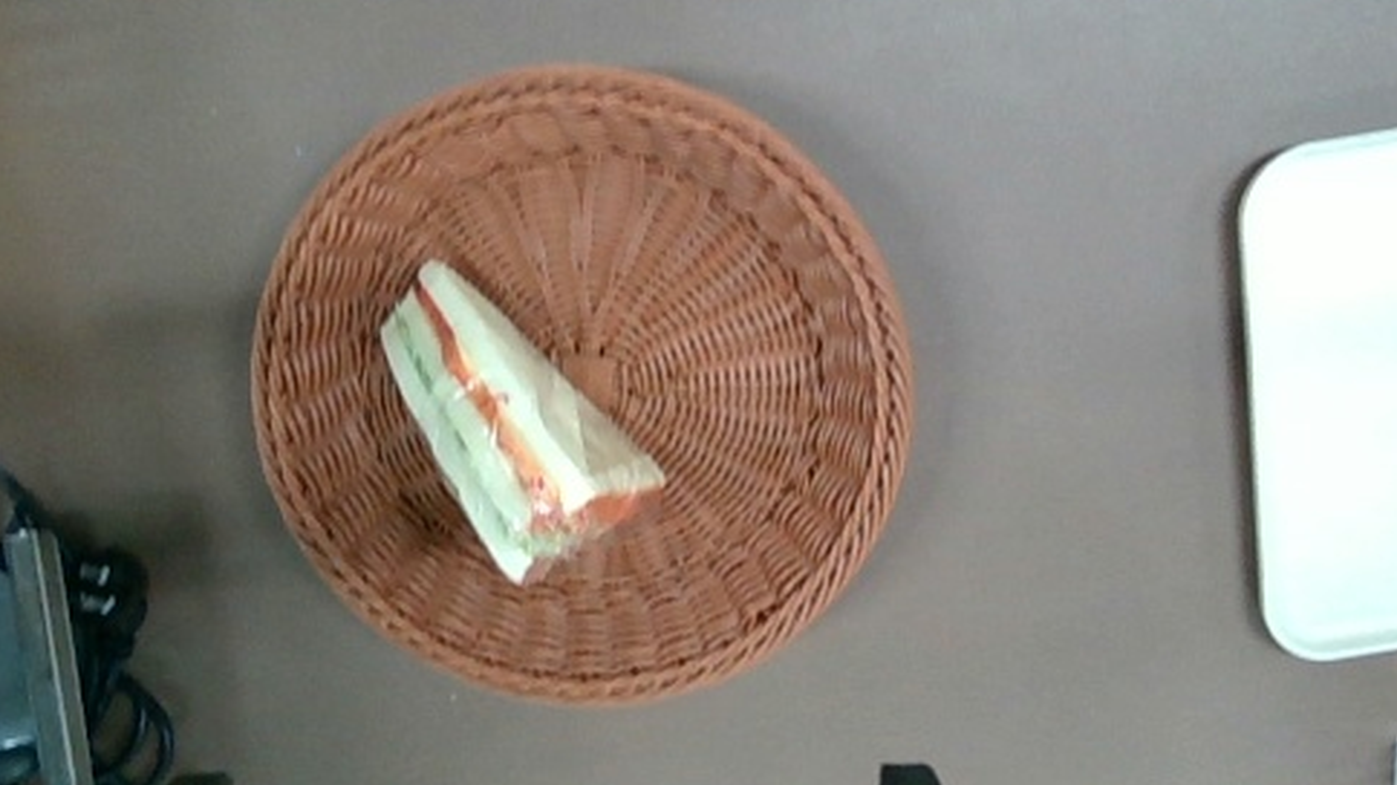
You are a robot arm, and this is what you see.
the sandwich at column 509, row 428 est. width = 6.5 centimeters
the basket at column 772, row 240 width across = 28.9 centimeters
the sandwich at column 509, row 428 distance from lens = 45.4 centimeters
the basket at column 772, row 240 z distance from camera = 51.6 centimeters
